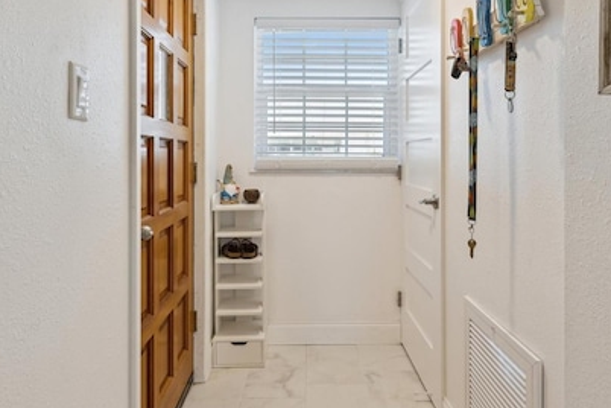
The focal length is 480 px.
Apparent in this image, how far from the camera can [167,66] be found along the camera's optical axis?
1.96 meters

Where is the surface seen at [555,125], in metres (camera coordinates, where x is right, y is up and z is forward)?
(0.61, 0.19, 1.15)

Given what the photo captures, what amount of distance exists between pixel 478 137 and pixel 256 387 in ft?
5.31

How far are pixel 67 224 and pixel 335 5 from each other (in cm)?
233

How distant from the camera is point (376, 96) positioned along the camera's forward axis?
115 inches

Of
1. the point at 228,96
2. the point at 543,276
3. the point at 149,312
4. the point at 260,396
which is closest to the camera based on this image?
the point at 543,276

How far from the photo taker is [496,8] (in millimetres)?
1338

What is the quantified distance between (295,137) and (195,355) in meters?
1.34

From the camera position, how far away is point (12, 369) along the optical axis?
0.79 m

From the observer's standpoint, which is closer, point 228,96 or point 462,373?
point 462,373

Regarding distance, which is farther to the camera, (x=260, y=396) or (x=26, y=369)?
(x=260, y=396)

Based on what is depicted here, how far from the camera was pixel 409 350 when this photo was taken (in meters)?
2.74

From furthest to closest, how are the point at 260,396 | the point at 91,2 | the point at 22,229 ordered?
the point at 260,396, the point at 91,2, the point at 22,229

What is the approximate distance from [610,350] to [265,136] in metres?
2.31

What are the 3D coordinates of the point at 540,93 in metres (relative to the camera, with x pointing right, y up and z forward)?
(0.61, 0.29, 1.22)

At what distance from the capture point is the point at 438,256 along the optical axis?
6.90 feet

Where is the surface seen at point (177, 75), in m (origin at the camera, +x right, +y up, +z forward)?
(-0.57, 0.58, 2.08)

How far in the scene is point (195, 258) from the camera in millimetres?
2421

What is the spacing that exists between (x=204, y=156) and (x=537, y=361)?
5.65 feet

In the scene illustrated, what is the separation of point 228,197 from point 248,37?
38.6 inches

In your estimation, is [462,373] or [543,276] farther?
[462,373]

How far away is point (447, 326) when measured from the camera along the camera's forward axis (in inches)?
80.8

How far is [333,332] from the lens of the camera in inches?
118
